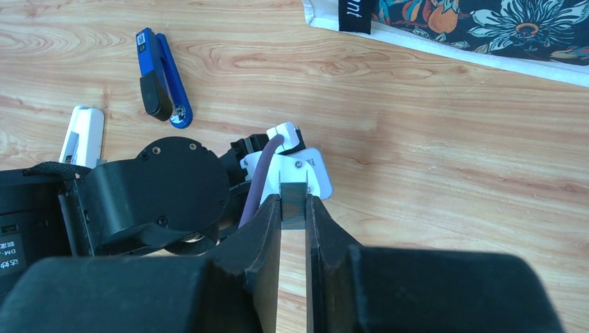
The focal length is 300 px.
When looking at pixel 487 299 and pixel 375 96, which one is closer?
pixel 487 299

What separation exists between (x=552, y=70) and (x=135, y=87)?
542 millimetres

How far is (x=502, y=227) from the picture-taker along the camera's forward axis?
31.3 cm

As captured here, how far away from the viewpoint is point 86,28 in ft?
1.67

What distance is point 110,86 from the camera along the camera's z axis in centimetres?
48.7

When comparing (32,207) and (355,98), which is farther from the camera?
(355,98)

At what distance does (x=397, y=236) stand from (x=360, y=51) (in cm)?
22.6

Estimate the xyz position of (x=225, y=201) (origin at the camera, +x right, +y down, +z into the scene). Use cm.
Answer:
(-3.9, 2.2, 17.8)

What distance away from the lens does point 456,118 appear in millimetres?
329

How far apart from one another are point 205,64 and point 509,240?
43.6cm

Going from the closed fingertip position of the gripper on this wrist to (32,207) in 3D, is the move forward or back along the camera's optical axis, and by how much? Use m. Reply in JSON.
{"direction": "forward", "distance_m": 0.018}

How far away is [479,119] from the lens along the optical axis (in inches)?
12.67

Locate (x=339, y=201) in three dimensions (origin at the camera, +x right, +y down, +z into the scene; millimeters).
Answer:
(59, 45, 366)

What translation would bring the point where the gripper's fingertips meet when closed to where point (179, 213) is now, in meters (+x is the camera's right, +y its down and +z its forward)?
(-0.061, 0.009, 0.013)

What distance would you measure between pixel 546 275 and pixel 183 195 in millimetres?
359

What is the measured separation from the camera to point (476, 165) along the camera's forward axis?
12.66 inches

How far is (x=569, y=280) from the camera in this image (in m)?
0.29

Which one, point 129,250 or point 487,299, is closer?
point 487,299

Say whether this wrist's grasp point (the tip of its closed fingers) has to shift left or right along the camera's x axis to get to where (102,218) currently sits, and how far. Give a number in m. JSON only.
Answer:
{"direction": "left", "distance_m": 0.100}

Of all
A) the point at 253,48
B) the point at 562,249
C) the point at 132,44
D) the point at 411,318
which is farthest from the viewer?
the point at 132,44

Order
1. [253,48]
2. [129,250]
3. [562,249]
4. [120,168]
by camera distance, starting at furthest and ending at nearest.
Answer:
[253,48] → [562,249] → [129,250] → [120,168]

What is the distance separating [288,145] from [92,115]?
16.00 inches

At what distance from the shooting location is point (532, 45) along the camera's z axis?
9.94 inches

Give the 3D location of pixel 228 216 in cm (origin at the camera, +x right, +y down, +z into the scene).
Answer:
(-5.1, 4.2, 24.4)

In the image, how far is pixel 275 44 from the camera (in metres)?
0.40

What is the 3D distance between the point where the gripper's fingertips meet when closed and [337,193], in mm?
226

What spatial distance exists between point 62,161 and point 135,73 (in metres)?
0.18
